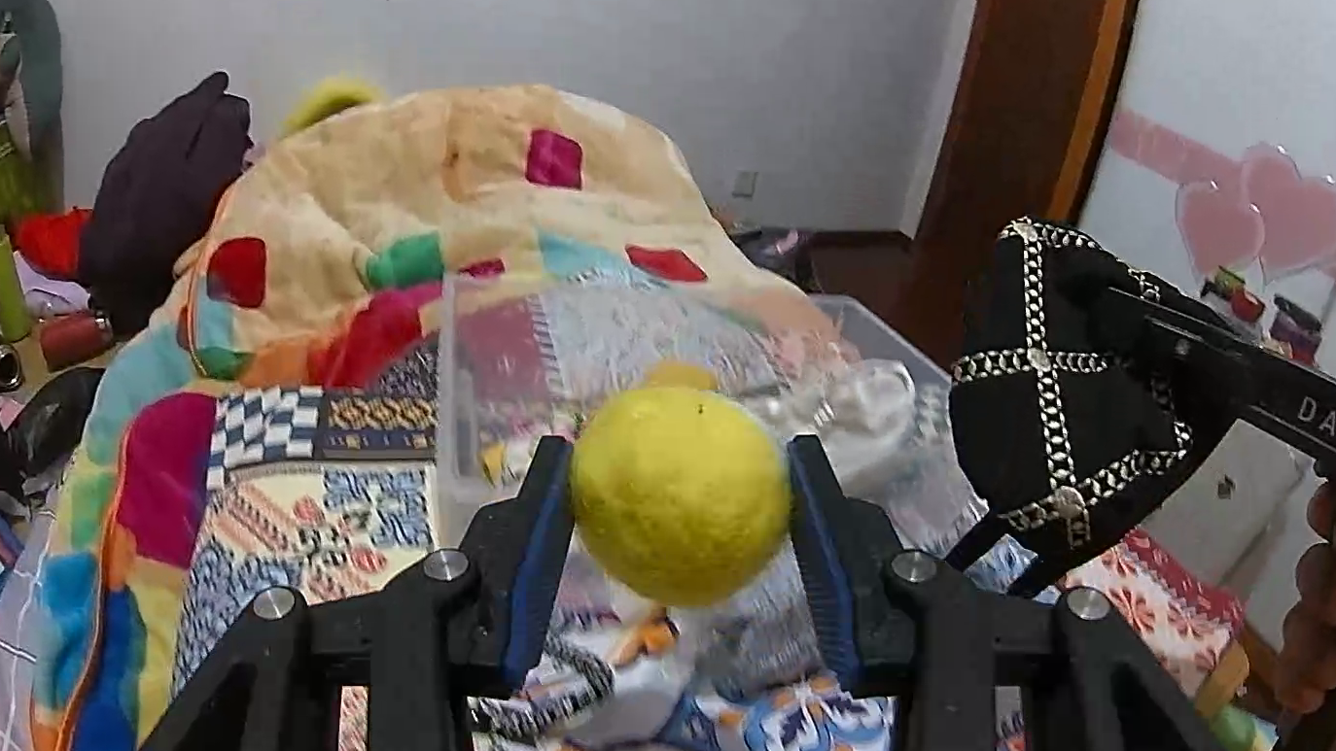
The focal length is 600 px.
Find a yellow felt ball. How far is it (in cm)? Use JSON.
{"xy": [678, 494], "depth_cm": 9.9}
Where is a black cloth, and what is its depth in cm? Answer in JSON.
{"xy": [1062, 414], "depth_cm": 13.8}
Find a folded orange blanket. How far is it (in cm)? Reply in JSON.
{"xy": [488, 181], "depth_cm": 74.2}
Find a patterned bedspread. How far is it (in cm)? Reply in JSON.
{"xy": [294, 521], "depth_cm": 20.8}
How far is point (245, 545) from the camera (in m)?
0.186
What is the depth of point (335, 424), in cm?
27.4
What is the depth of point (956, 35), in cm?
202.6
